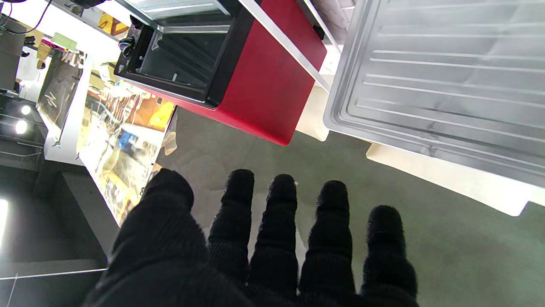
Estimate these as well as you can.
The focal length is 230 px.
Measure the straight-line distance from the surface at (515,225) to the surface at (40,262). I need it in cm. 412.0
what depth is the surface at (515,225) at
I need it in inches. 17.0
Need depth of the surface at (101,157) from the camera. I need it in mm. 2048
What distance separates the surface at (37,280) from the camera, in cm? 260.4
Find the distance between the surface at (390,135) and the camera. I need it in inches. 8.1
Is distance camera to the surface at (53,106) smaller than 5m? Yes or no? yes
